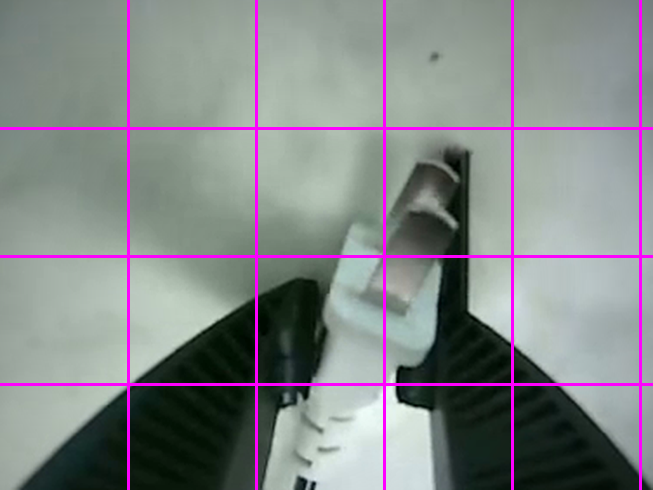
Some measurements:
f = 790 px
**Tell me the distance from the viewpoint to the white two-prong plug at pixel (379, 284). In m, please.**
0.115

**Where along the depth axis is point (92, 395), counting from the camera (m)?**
0.139

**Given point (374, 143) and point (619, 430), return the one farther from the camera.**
point (619, 430)

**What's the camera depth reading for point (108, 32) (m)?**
0.114

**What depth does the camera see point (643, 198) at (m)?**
0.126

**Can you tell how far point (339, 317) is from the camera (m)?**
0.116

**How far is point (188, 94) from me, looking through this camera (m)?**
0.118

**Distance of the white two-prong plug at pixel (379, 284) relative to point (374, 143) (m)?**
0.023

